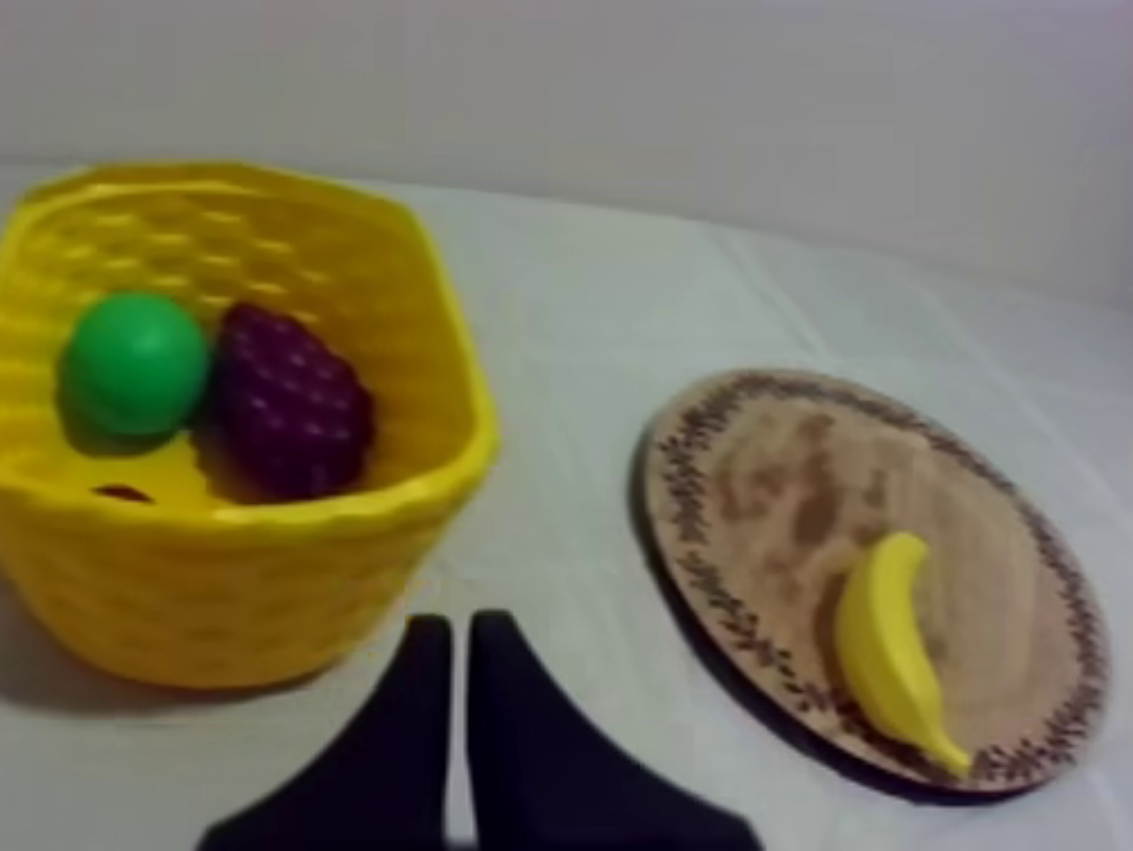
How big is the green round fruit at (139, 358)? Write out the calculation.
True size ≈ 6.8 cm
Edges: (106, 439), (164, 297)
Apparent size = √((164 - 106)² + (439 - 297)²) = 153 px
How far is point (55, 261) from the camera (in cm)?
36.0
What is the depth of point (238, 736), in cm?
28.8
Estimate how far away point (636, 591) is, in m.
0.374
